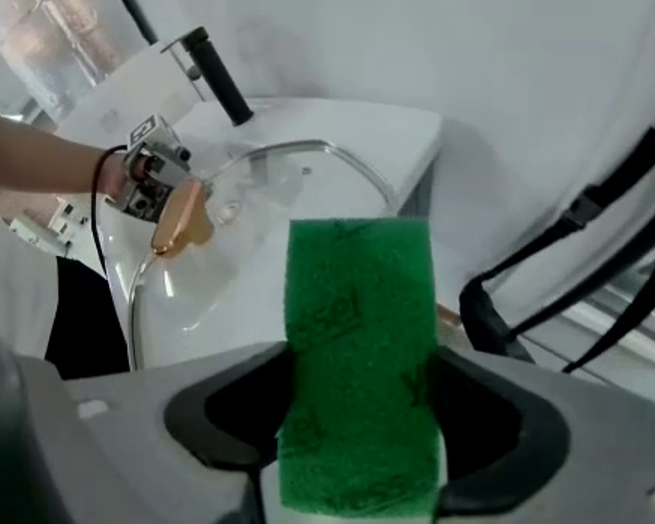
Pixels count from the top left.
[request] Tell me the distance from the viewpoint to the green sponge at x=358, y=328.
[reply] The camera is 4.2 inches from the green sponge at x=358, y=328.
